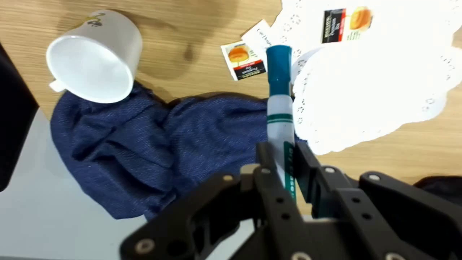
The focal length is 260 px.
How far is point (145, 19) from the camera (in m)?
0.354
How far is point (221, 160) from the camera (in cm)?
45.8
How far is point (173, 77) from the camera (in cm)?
42.4
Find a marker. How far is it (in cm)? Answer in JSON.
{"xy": [279, 121], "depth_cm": 17.2}
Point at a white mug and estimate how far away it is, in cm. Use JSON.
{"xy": [94, 53], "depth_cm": 34.2}
